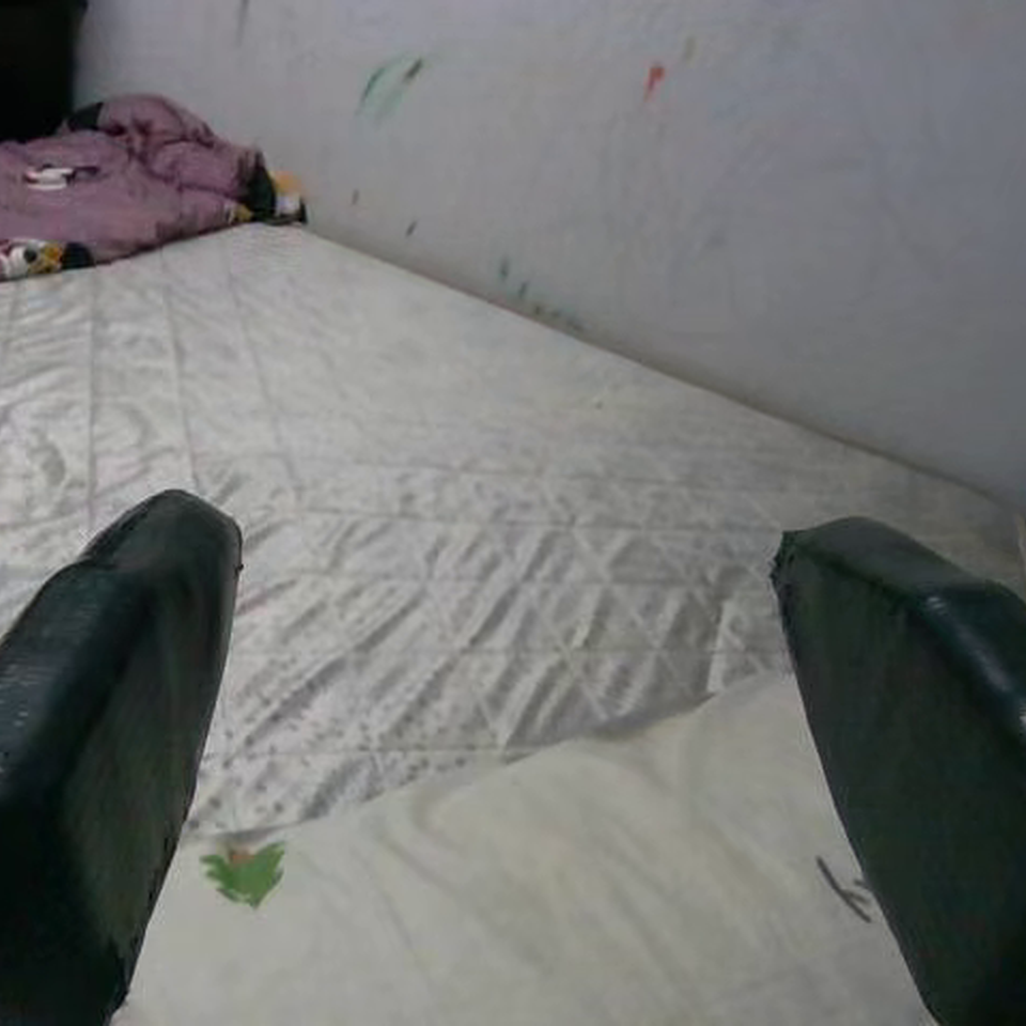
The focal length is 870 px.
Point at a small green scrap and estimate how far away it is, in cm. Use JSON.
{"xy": [246, 875], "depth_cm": 39.6}
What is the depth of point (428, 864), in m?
0.390
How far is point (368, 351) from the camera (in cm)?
119.5
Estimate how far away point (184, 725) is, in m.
0.084
